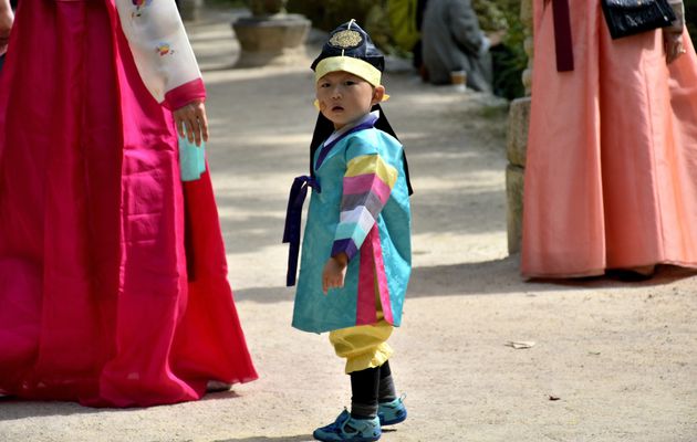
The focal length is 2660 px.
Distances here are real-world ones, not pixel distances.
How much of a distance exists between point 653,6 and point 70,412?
12.6 ft

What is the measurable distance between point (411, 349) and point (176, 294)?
1607 mm

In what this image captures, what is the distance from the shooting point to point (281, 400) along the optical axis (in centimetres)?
820

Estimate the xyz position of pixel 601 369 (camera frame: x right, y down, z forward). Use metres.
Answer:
(0.82, 0.48, 8.61)

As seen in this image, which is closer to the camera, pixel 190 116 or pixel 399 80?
pixel 190 116

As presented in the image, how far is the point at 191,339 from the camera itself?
27.4 ft

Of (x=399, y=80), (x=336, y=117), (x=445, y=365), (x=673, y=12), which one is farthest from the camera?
(x=399, y=80)

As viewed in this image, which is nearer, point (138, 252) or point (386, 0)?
point (138, 252)

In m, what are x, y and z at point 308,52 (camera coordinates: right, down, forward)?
(-0.47, -1.97, 31.05)

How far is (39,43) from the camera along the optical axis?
813 cm

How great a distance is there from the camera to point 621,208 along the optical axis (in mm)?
11054

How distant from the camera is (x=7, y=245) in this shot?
8.24m

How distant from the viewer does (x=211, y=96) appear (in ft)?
82.3

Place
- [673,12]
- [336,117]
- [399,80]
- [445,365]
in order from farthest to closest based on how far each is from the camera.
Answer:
[399,80]
[673,12]
[445,365]
[336,117]

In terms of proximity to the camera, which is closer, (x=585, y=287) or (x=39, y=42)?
(x=39, y=42)

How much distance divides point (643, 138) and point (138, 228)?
3462 millimetres

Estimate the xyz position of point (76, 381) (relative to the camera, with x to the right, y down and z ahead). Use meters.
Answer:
(-0.83, 0.49, 8.10)

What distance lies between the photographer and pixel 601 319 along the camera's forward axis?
9.92 m

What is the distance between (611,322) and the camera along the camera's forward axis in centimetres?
984

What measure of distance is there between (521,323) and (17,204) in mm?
2489

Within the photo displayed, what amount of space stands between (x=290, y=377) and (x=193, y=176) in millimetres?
917

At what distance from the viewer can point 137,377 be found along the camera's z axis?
795 cm

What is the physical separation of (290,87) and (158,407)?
701 inches
